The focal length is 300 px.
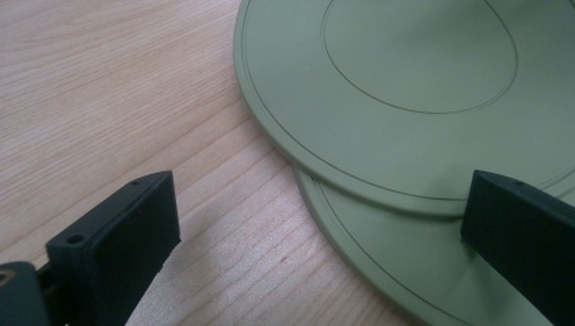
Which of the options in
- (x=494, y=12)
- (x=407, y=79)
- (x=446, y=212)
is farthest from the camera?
(x=494, y=12)

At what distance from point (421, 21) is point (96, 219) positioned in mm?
137

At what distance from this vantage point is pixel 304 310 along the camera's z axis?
0.314 feet

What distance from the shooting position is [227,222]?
109mm

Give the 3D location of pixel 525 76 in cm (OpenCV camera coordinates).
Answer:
(8.8, -3.2, 10.8)

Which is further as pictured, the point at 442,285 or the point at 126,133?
the point at 126,133

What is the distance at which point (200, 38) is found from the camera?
0.495 feet

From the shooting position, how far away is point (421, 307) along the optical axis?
0.286ft

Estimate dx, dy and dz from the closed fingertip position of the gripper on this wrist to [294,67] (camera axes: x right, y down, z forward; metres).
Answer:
(-0.007, -0.047, 0.009)

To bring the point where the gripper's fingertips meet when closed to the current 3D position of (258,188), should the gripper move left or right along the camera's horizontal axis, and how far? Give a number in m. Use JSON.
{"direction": "left", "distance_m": 0.021}

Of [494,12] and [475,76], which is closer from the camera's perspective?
[475,76]

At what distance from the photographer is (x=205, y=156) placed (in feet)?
0.40

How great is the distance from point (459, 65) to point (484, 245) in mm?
69

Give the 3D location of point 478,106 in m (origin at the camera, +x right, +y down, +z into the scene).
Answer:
(0.066, -0.020, 0.101)

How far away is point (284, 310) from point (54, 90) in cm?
14.1

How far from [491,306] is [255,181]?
3.26 inches

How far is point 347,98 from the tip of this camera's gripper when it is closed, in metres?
0.04

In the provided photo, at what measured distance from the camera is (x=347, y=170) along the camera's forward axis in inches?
3.97

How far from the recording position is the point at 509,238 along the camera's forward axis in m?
0.07

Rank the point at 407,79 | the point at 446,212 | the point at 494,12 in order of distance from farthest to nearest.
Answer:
the point at 494,12 → the point at 407,79 → the point at 446,212

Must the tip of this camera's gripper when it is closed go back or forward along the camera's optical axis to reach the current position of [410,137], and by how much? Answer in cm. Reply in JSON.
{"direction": "back", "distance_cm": 1.8}

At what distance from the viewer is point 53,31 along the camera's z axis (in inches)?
6.03

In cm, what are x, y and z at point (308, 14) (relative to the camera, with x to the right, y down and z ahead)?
(1.0, -6.9, 13.6)

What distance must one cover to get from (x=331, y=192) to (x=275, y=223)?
0.078ft

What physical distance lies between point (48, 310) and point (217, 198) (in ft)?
0.21

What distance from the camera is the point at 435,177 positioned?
0.09 m

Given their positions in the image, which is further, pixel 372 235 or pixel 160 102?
pixel 160 102
